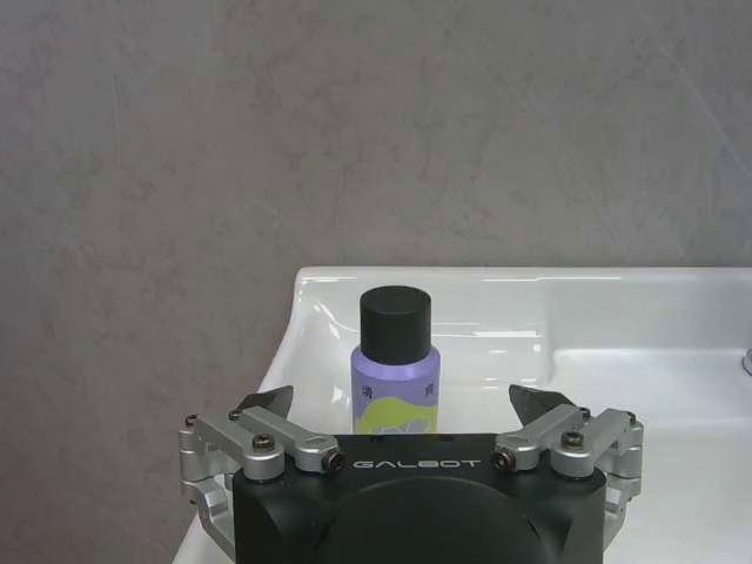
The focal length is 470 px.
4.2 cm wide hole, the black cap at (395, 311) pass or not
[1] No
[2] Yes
[2]

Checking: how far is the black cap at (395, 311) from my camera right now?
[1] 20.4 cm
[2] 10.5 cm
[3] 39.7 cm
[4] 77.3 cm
[1]

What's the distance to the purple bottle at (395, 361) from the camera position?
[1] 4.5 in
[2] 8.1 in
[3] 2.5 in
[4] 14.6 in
[2]

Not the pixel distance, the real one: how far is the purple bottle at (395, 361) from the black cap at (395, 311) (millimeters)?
22 mm

